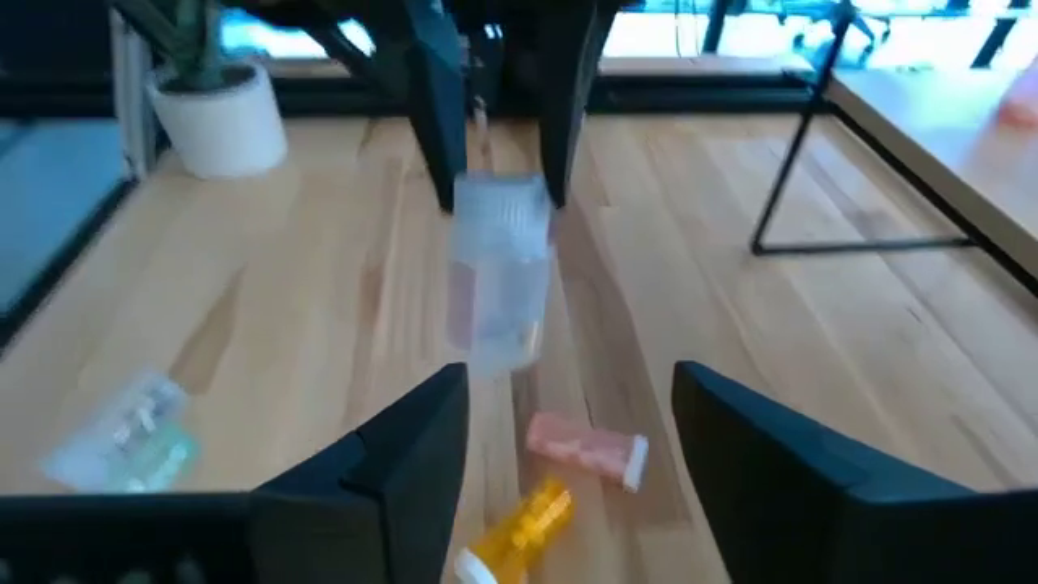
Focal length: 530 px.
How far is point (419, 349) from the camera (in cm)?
34.1
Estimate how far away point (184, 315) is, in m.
0.35
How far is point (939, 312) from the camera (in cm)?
38.1
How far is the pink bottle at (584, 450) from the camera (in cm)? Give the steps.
Actual size ≈ 6.3 cm
Edge pixels: (528, 436), (644, 465)
Size in pixels = √((644 − 528)² + (465 − 436)²) = 120 px
Distance = focal length × actual size ÷ size in pixels = 530 × 6.3 ÷ 120 = 27.8 cm
